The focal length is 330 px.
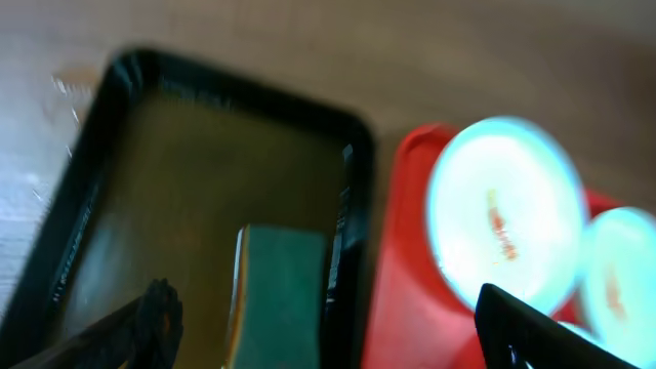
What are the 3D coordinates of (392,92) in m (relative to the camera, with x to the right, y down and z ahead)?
(0.058, -0.086, 0.310)

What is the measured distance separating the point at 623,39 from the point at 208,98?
58.0 cm

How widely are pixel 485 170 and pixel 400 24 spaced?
0.552 feet

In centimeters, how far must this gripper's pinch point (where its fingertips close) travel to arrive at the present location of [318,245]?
14.2

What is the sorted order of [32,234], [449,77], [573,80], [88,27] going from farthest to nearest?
1. [573,80]
2. [449,77]
3. [88,27]
4. [32,234]

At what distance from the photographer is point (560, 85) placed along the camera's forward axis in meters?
0.399

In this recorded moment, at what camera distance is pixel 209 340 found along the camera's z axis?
211mm

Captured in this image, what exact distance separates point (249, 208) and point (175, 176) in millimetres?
54

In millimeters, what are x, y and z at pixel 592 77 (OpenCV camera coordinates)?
(342, -140, 428)

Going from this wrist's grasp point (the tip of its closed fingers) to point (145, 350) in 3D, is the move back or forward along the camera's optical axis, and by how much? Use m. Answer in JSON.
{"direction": "back", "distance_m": 0.020}

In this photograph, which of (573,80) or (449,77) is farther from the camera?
(573,80)

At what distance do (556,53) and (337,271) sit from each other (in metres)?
0.396

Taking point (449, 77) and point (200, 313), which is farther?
point (449, 77)

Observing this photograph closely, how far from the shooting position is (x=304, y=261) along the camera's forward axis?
22.7 centimetres

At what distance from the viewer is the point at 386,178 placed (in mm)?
285

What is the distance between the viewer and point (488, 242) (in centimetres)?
29.1

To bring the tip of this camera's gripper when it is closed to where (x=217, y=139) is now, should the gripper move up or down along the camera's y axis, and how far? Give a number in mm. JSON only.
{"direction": "up", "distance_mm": 67}

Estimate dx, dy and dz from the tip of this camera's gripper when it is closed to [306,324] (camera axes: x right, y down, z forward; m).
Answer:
(-0.014, 0.056, 0.119)

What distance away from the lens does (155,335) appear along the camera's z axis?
0.079m

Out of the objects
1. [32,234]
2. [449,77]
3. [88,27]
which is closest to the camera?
[32,234]

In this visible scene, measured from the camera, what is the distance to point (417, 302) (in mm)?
266

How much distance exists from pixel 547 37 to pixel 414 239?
33.7 centimetres

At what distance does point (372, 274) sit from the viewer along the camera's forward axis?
25.9 cm

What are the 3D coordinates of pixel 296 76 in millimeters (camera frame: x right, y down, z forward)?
(-28, -92, 279)

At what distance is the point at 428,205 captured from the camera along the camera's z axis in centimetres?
26.5

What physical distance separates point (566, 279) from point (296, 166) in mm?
267

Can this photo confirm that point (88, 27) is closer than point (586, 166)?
Yes
